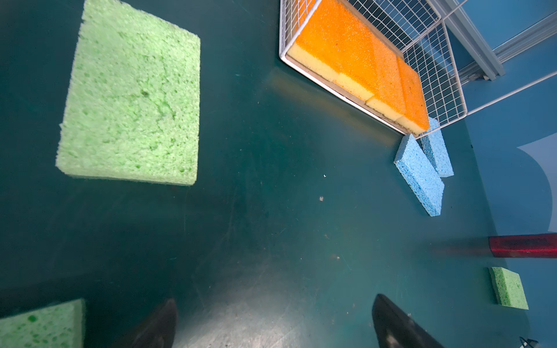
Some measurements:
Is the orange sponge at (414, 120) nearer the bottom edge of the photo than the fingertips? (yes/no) no
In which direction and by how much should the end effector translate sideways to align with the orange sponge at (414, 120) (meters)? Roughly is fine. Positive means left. -0.23
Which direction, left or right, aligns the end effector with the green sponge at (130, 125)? left
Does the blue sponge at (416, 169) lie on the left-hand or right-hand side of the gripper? right
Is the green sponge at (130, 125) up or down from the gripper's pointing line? up
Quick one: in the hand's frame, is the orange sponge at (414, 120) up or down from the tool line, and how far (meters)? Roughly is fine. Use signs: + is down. -0.04
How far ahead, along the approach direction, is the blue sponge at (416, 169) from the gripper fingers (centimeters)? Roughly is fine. 23
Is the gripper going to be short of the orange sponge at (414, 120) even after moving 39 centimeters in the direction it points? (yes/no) no
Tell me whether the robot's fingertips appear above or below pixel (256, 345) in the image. above
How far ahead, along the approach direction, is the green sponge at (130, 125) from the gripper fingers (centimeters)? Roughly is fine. 6
